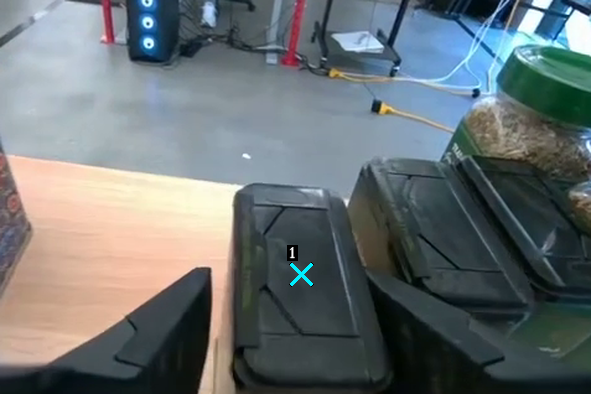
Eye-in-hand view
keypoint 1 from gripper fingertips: 2 cm
